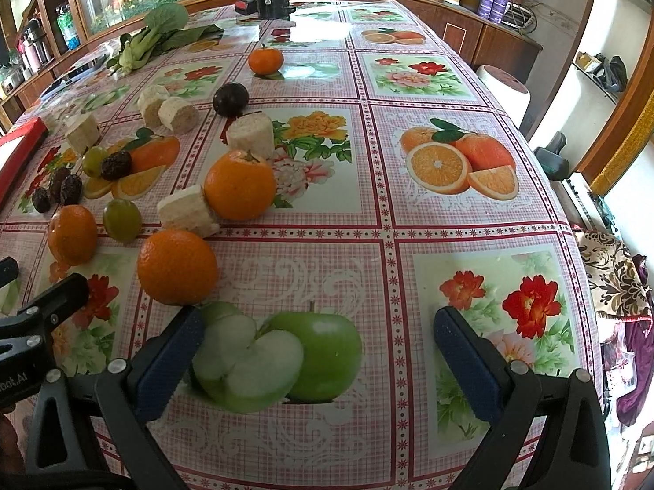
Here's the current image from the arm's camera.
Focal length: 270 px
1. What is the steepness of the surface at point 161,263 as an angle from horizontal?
22 degrees
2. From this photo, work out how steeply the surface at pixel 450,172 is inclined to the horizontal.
2 degrees
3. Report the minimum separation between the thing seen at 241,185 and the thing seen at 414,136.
8.9 cm
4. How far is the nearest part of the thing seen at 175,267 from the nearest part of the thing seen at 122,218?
3.7 cm
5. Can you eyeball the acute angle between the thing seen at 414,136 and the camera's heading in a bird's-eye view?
53 degrees
